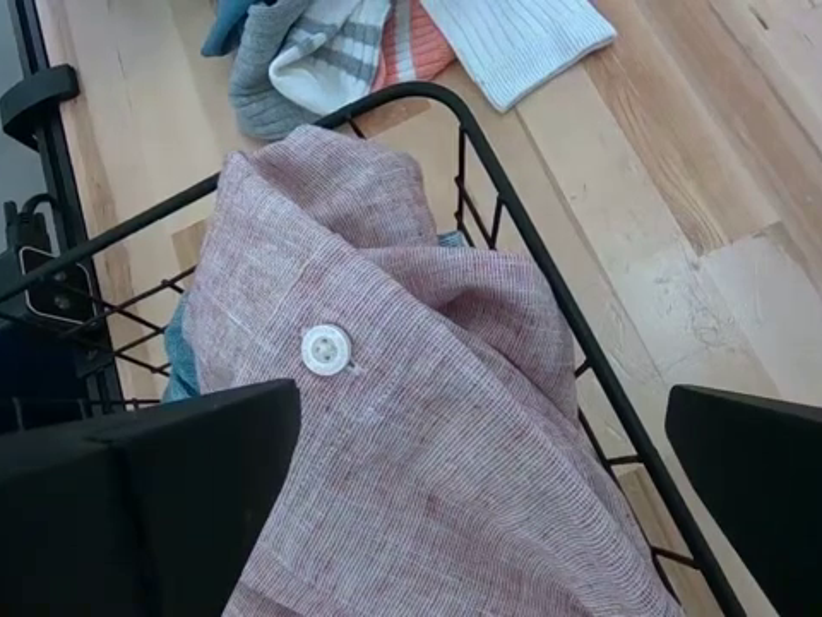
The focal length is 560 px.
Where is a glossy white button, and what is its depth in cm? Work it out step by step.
Position in the image: (324, 348)
Edges: (326, 324), (326, 374)
Size in the image = 374 - 324 = 50 px
True size ≈ 1.3 cm
Distance from the camera = focal length · true size / size in the image = 560 · 1.3 / 50 = 14.6 cm
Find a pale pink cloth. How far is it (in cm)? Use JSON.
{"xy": [451, 515], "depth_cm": 15.0}
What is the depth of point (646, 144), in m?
0.301
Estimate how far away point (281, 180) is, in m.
0.179
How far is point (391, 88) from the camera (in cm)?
19.4
